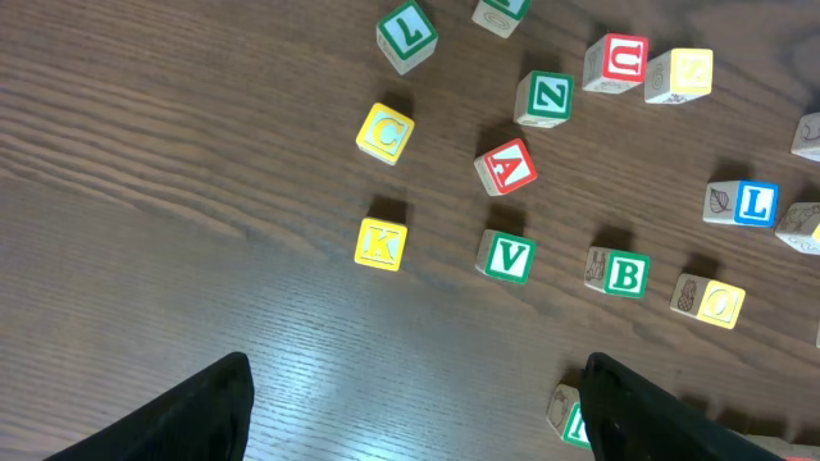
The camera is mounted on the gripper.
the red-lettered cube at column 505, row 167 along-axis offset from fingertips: 0.196 m
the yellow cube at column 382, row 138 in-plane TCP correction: left: 0.020 m and up: 0.007 m
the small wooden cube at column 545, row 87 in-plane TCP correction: right: 0.088 m and up: 0.036 m
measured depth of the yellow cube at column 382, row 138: 0.270 m
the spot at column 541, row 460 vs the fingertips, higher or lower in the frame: lower
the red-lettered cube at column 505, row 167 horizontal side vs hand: right
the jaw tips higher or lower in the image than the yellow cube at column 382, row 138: lower
